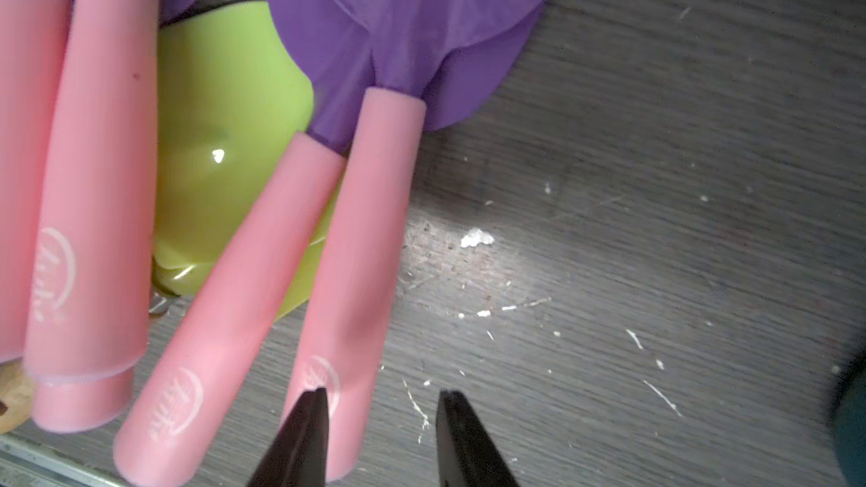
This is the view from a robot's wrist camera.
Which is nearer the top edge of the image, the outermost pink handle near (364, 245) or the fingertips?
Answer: the outermost pink handle near (364, 245)
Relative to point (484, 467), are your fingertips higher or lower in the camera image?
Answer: higher
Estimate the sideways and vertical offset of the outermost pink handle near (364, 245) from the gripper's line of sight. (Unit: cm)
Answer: 0.8 to the left, 3.1 up
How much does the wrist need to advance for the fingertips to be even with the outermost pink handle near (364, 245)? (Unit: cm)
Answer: 2.0
